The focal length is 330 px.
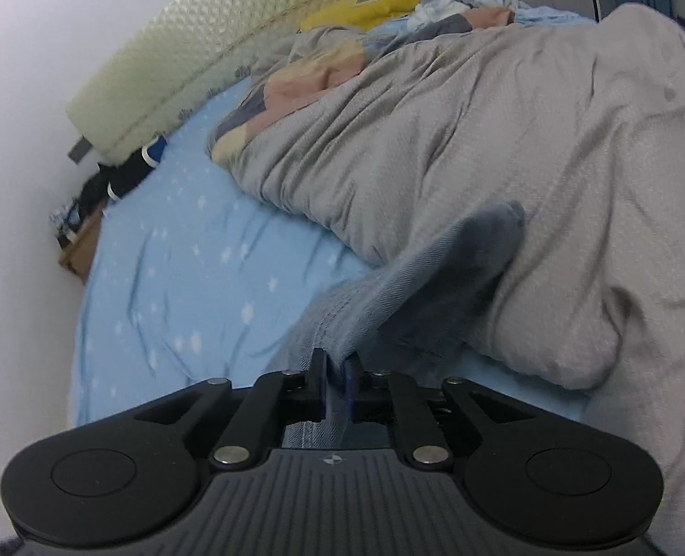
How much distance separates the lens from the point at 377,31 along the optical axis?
0.88 m

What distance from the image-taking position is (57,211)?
1.27m

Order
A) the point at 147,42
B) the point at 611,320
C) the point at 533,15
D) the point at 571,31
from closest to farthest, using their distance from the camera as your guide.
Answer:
the point at 611,320
the point at 571,31
the point at 533,15
the point at 147,42

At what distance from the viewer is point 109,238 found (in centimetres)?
102.9

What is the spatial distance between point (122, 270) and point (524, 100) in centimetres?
98.4

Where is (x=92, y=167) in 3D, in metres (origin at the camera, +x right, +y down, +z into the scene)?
(-1.333, -0.591, 1.373)

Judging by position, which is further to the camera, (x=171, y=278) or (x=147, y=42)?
(x=147, y=42)

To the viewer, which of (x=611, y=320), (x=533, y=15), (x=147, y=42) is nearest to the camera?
(x=611, y=320)

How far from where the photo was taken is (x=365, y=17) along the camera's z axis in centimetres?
93.3

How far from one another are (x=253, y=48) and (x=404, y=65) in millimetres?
1154

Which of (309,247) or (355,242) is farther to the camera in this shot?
(309,247)

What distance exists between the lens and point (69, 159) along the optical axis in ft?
4.21

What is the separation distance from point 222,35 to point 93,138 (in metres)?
0.79

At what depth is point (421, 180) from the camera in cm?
30.3

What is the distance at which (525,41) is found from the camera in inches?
12.06

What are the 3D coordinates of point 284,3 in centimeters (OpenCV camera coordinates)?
(-23.6, -114.7, 105.8)

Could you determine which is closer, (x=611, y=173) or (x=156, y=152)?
(x=611, y=173)

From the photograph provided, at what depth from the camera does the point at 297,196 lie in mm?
462

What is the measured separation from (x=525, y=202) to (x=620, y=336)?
12.5cm

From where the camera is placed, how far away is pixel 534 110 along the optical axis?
244 mm

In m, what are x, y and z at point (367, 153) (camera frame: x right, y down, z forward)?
(0.029, -0.142, 0.369)

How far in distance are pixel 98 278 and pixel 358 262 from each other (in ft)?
3.07
